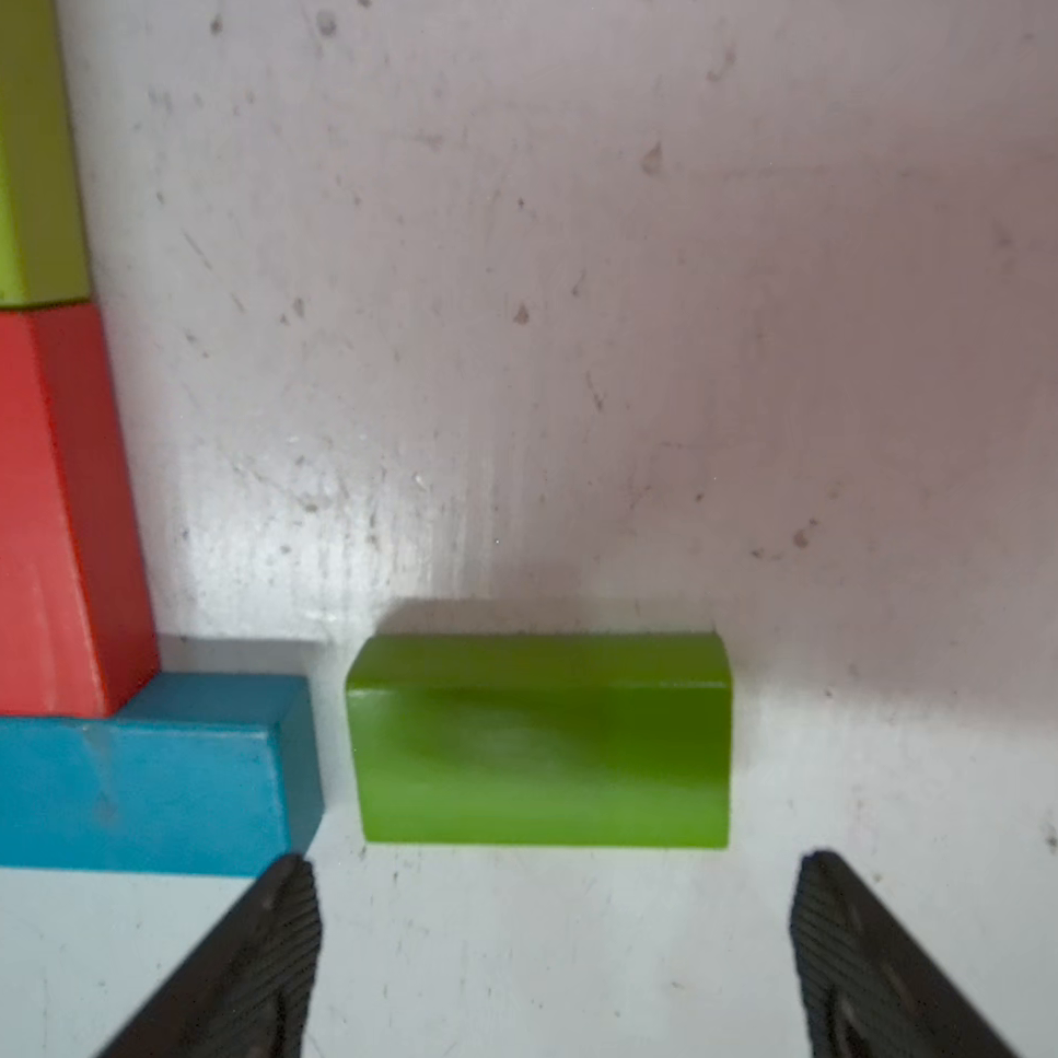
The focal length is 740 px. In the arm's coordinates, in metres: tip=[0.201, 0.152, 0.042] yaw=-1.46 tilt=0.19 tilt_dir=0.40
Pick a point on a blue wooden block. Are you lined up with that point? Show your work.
Blue wooden block: at (116, 787)
Spot straight below the gripper: (581, 779)
Error right in the image ≈ -0.078 m
Error up in the image ≈ -0.006 m
Image right, in the arm's axes = (cos(yaw), sin(yaw)) = (cos(-1.46), sin(-1.46)) = (0.111, -0.994)
Image up, in the arm's axes = (-sin(yaw), cos(yaw)) = (0.994, 0.111)
Move = error right * image right + error up * image up = -0.078 * (0.111, -0.994) + (-0.006) * (0.994, 0.111) = (-0.015, 0.077) m
Goal = tip + move = (0.201, 0.152) + (-0.015, 0.077) = (0.186, 0.229) m
Distance to move = sqrt((-0.015)^2 + 0.077^2) = 0.078 m
Lined up (within 0.02 m)? 0.078 >= 0.02, so no
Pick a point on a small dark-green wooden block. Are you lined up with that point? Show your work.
Small dark-green wooden block: at (537, 741)
Spot straight below the gripper: (581, 779)
Error right in the image ≈ -0.007 m
Error up in the image ≈ 0.007 m
Image right, in the arm's axes = (cos(yaw), sin(yaw)) = (cos(-1.46), sin(-1.46)) = (0.111, -0.994)
Image up, in the arm's axes = (-sin(yaw), cos(yaw)) = (0.994, 0.111)
Move = error right * image right + error up * image up = -0.007 * (0.111, -0.994) + 0.007 * (0.994, 0.111) = (0.006, 0.008) m
Goal = tip + move = (0.201, 0.152) + (0.006, 0.008) = (0.207, 0.160) m
Distance to move = sqrt(0.006^2 + 0.008^2) = 0.010 m
Lined up (within 0.02 m)? 0.010 < 0.02, so yes
